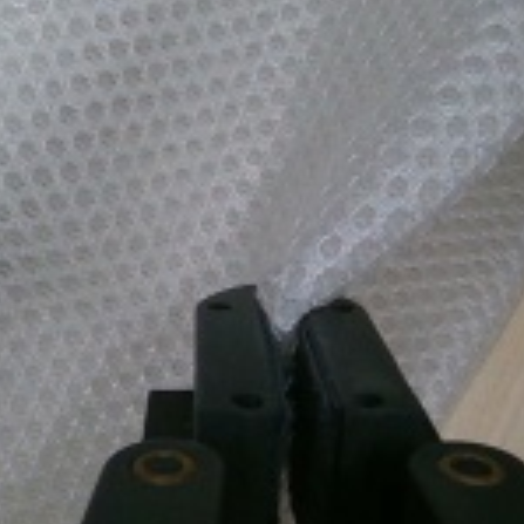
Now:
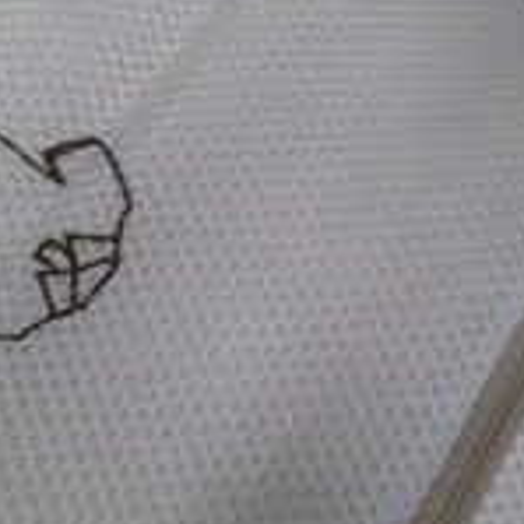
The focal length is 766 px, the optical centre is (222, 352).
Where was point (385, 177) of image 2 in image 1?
out of view
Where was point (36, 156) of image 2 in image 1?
out of view
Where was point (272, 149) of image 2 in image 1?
out of view
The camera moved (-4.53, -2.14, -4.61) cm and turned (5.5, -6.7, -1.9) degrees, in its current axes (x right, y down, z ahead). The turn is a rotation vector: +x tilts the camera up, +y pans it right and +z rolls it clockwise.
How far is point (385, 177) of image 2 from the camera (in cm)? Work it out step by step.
In image 1: out of view, so can't triangulate
Depth: about 19.3 cm
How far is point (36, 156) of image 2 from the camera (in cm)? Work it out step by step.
In image 1: out of view, so can't triangulate
Depth: about 19.1 cm
